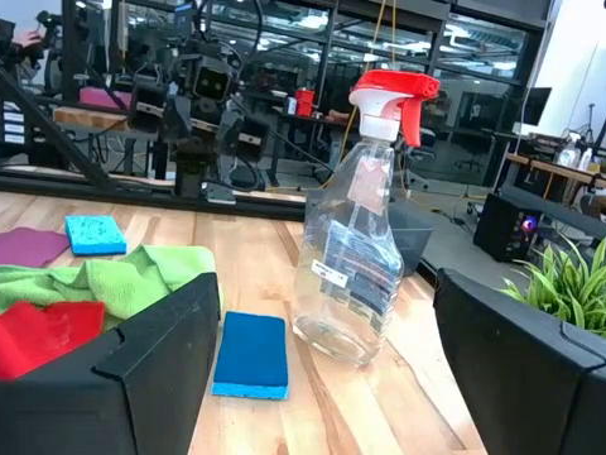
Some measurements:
Q1. What distance is there between pixel (501, 406) and pixel (351, 167)?
[a] 285.4 cm [b] 32.2 cm [c] 137.9 cm [d] 66.6 cm
A1. [b]

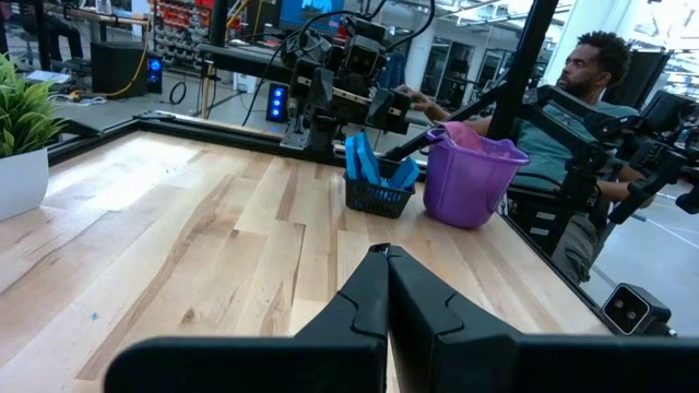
Q2. What distance is there between the purple bucket at (470, 179) and the black basket at (376, 197)?
[a] 14.3 cm [b] 23.4 cm
A2. [a]

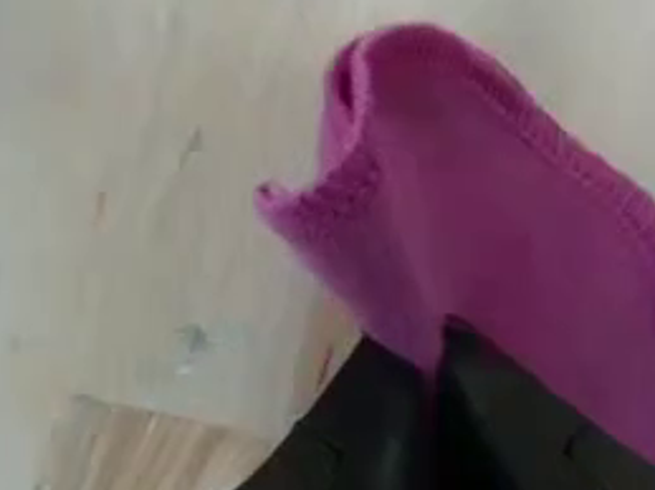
Q3. What distance is there between pixel (582, 140) and the magenta cloth at (499, 215)?
[a] 9.6 cm [b] 4.6 cm
A3. [b]

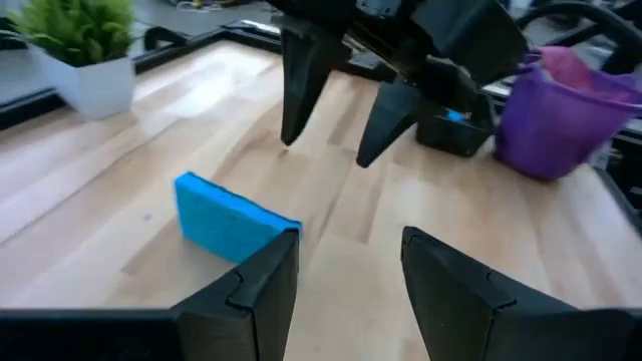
Q4. What distance is there between the standing sponge at (229, 223) and pixel (335, 172)?
[a] 32.0 cm [b] 17.7 cm [c] 9.8 cm
A4. [b]

